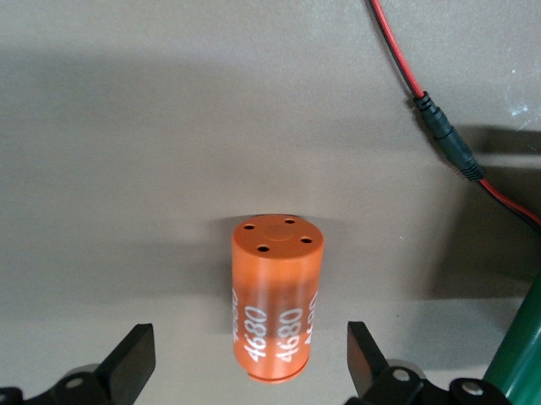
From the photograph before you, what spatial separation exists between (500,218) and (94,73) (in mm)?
232

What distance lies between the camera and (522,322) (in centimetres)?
15.7

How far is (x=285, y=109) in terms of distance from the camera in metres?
0.16

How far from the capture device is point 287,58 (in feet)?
0.48

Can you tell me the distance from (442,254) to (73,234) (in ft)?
0.70

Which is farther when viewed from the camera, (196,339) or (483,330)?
(483,330)

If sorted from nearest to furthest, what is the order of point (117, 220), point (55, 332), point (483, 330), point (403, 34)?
point (403, 34) < point (117, 220) < point (55, 332) < point (483, 330)

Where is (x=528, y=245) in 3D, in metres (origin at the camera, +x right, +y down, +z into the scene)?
(0.162, 0.025, 0.206)

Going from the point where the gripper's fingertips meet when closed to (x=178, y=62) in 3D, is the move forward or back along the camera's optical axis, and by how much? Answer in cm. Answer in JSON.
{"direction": "back", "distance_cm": 2.2}

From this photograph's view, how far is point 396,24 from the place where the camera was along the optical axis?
0.14 meters

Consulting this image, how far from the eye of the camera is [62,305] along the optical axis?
0.19 m

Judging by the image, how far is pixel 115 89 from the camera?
144mm

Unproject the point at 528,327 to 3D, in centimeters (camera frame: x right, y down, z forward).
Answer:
(12.1, 5.7, 15.3)

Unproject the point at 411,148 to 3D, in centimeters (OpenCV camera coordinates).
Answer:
(7.3, -3.0, 17.2)

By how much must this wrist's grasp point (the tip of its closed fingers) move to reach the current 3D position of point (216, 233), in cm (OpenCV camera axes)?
(-2.1, -4.7, 1.8)

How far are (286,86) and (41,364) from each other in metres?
0.23

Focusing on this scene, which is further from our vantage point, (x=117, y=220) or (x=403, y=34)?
(x=117, y=220)

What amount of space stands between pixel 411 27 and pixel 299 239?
0.11 m

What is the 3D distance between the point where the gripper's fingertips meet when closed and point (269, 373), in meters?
0.03

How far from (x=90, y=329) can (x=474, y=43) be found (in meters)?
0.26

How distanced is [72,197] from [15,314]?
0.290 ft

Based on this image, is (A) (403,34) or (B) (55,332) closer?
(A) (403,34)

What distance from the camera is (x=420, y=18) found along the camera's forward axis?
144 millimetres

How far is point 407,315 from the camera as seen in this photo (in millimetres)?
225

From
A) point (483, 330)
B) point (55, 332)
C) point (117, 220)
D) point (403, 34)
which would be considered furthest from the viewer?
point (483, 330)

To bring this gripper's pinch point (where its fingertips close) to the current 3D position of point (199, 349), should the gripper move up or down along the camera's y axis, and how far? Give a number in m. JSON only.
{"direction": "down", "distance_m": 0.034}

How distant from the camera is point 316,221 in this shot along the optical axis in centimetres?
18.5
